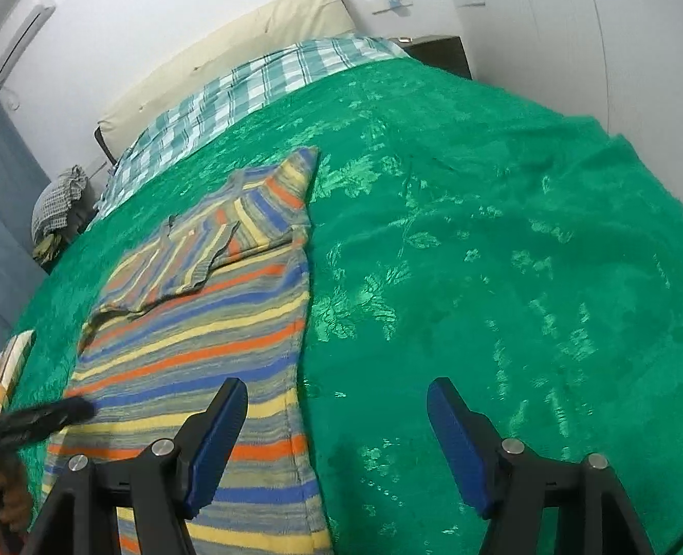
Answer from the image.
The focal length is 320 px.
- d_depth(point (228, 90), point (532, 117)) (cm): 96.1
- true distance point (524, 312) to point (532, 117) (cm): 27.4
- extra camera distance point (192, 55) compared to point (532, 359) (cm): 113.1
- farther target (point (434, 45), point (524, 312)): point (434, 45)
